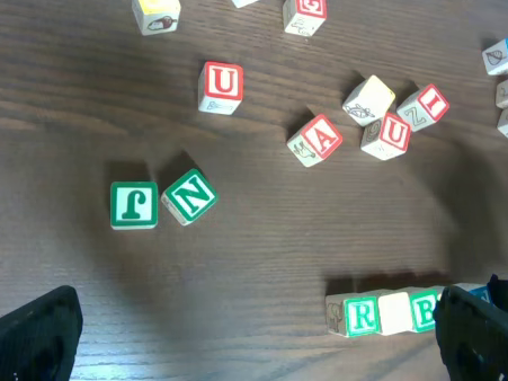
Q1. If the camera panned left, would the green block at x=133, y=195's distance from the centre of the view grow?
(A) yes
(B) no
A1. B

Q2. In a mirror-image copy of the picture, is the green block at x=133, y=195 farther right than the red-lettered cube at x=221, y=86?
(A) no
(B) yes
A2. B

Q3. If a level laser beam moves downward across the image from its top, which of the red-lettered cube at x=221, y=86 or the green block at x=133, y=195 does it cross first?
(A) the green block
(B) the red-lettered cube
A3. B

